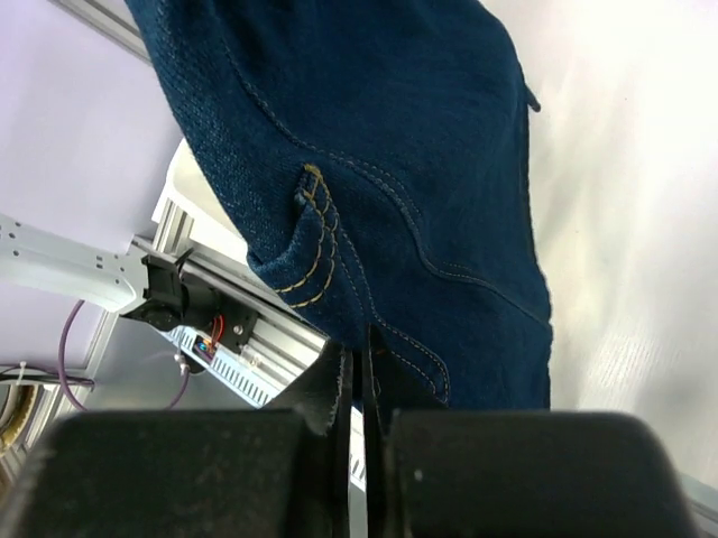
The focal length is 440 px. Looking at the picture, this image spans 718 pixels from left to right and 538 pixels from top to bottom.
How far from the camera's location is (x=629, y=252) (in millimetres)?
401

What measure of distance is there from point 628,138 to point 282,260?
0.43m

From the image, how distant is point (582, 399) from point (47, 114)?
0.85 m

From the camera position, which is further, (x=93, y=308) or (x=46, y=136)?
(x=93, y=308)

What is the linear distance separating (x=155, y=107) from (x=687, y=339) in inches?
34.99

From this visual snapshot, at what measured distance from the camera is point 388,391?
0.09m

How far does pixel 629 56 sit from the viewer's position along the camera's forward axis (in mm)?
438

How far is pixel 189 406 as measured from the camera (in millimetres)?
676

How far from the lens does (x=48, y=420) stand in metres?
0.89

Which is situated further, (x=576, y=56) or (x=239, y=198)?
(x=576, y=56)

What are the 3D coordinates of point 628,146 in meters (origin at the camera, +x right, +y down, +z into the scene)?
(0.257, -0.124, 0.421)

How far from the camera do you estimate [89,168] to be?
76.8 cm

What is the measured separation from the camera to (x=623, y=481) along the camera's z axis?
3.1 centimetres

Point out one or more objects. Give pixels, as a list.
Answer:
- denim [393,135]

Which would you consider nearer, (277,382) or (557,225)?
(557,225)

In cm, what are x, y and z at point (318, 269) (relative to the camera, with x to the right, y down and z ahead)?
(-1.3, -0.1, 12.5)

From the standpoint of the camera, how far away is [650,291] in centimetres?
38.6

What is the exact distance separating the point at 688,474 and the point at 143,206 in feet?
3.01
